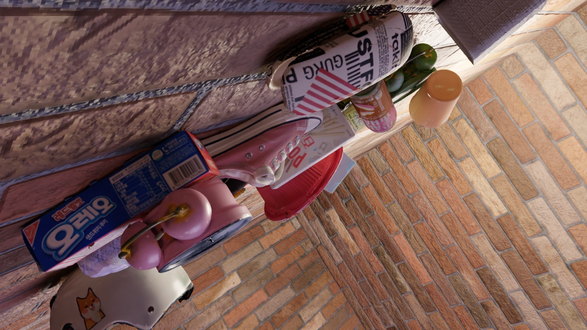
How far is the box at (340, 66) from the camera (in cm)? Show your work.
Opposite edges: (269, 87), (408, 15)
Physical size ≈ 16.1 cm
Size in the image = sqrt((408 - 269)^2 + (87 - 15)^2) = 157 px
Focal length ≈ 420 px
Depth = focal length * physical size / size in the image = 420 * 16.1 / 157 = 43.1 cm
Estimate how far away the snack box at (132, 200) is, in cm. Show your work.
Opposite edges: (31, 255), (205, 147)
Physical size ≈ 22.5 cm
Size in the image = sqrt((205 - 31)^2 + (255 - 147)^2) = 205 px
Depth = focal length * physical size / size in the image = 420 * 22.5 / 205 = 46.1 cm
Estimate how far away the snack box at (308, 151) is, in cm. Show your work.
Opposite edges: (270, 187), (353, 129)
Physical size ≈ 15.8 cm
Size in the image = sqrt((353 - 270)^2 + (187 - 129)^2) = 101 px
Depth = focal length * physical size / size in the image = 420 * 15.8 / 101 = 65.7 cm
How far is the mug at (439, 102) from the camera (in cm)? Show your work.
Opposite edges: (457, 74), (417, 124)
Physical size ≈ 11.4 cm
Size in the image = sqrt((457 - 417)^2 + (124 - 74)^2) = 64 px
Depth = focal length * physical size / size in the image = 420 * 11.4 / 64 = 74.8 cm
